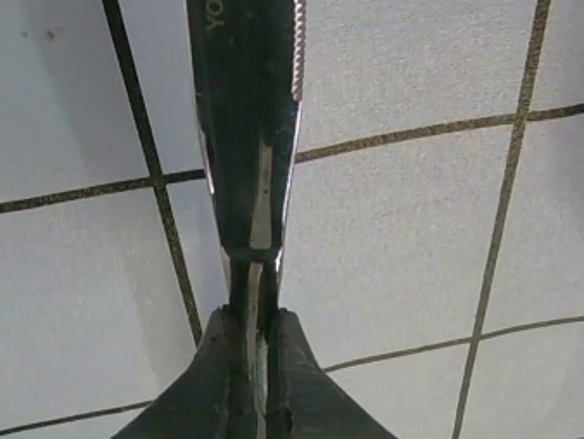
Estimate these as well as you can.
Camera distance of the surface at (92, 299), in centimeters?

16.7

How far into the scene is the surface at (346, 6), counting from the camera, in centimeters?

12.8

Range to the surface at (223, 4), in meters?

0.091

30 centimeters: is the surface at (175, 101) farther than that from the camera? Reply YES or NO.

NO

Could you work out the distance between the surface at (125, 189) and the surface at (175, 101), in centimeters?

2.5

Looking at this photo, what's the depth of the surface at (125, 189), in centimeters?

14.6

